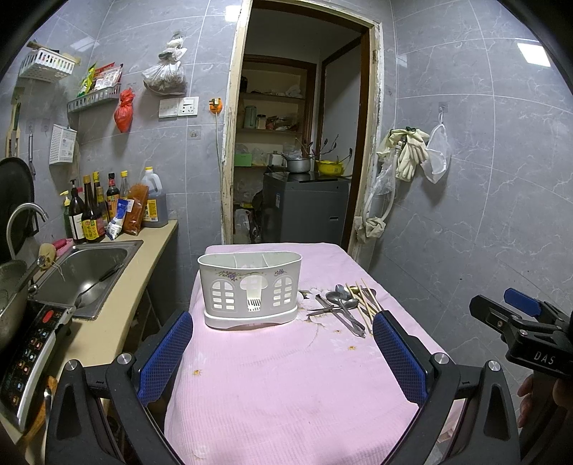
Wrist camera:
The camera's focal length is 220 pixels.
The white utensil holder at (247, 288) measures 176 millimetres across.
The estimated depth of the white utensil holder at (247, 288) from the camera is 371 millimetres.
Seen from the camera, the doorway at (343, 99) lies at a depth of 1427 millimetres.
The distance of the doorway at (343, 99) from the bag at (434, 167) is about 1168 millimetres.
